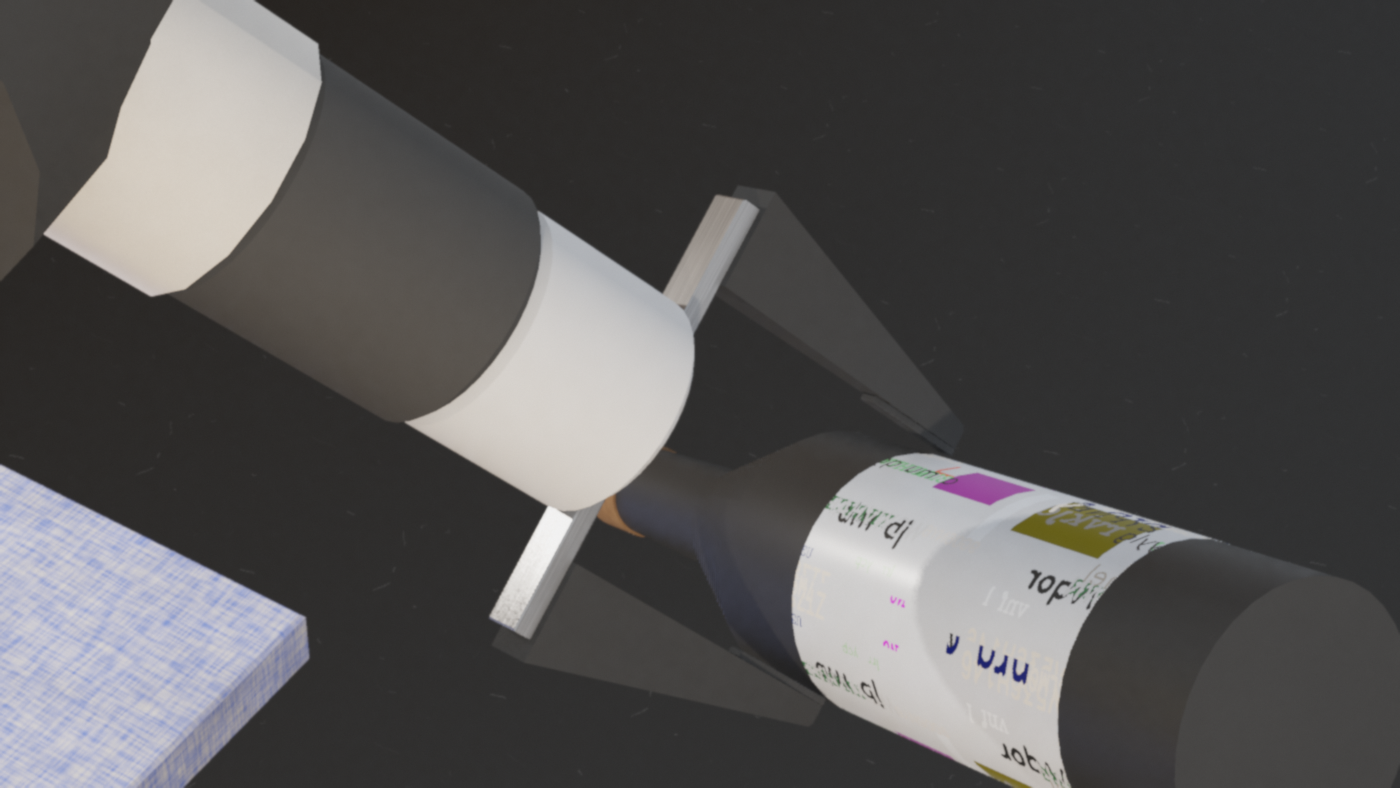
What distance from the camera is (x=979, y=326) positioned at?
2.459 m

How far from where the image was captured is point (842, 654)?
675 millimetres

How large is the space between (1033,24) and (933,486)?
2.242 metres

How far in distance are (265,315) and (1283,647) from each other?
0.800 ft

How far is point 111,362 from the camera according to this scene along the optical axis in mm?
2368

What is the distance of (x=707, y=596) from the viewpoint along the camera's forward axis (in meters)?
2.178

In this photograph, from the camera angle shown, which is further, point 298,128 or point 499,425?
point 499,425

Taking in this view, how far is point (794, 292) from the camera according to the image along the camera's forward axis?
66.6 cm

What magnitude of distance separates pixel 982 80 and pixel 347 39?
694 millimetres

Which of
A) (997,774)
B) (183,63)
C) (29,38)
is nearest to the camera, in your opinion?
(29,38)

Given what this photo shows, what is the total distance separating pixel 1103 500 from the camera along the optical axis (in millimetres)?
2286

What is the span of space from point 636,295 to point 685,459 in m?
0.182

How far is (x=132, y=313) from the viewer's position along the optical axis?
7.941 feet

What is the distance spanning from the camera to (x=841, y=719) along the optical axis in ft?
6.829

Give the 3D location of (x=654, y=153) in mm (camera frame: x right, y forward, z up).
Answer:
(-47, 2643, 250)

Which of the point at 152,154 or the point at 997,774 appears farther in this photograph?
the point at 997,774

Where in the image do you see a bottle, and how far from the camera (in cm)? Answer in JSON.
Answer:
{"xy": [1031, 621], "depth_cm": 61.3}

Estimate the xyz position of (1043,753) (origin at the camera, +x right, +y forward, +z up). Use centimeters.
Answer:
(8.2, 61.0, -8.6)
